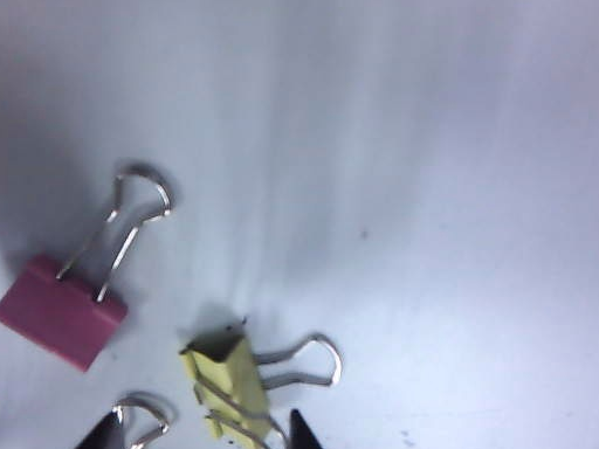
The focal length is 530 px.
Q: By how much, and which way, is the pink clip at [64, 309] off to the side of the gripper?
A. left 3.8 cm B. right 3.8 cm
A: A
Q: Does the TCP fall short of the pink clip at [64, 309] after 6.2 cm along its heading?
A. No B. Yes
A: A
